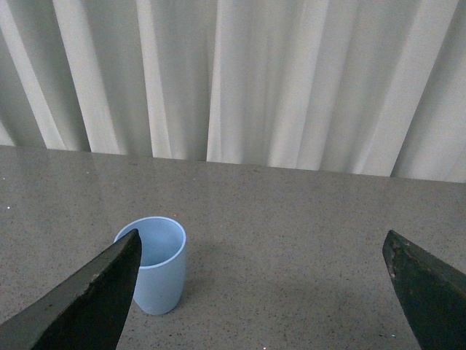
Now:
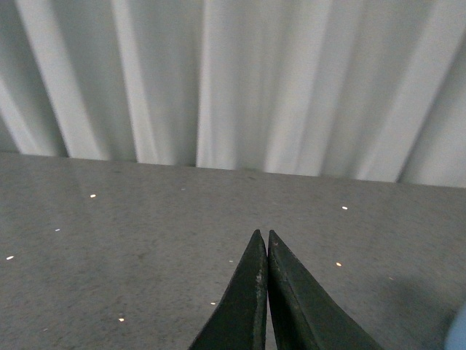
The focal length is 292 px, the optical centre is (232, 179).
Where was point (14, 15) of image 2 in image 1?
[53, 24]
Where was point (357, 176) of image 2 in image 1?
[354, 171]
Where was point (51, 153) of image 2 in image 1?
[74, 148]
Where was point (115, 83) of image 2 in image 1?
[136, 83]
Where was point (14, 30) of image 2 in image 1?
[51, 36]
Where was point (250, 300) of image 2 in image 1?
on the gripper
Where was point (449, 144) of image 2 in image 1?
[437, 140]
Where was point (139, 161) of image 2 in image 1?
[154, 155]
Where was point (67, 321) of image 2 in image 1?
hidden
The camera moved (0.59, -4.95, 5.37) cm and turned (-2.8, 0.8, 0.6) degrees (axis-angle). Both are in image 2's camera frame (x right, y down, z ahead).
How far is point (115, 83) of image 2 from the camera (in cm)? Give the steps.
In image 1: (136, 83)
Lens distortion: small
Without the rotation = (136, 83) rotated by (2.8, -0.8, -0.6) degrees = (129, 67)
Disparity in y = 67 - 83 = -16 px
Pixels from centre = 67 - 179 = -112 px
Depth = (focal length * move down - pixels from centre * move ahead) / disparity = (292 * (-4.95) - (-112) * 5.37) / (-16) = (-1445.4 - (-601.44)) / (-16) = -843.96 / (-16) = 52.7 cm
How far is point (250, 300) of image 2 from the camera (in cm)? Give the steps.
In image 1: it moves with the camera, so can't triangulate
Depth by eye ≈ 6.7 cm
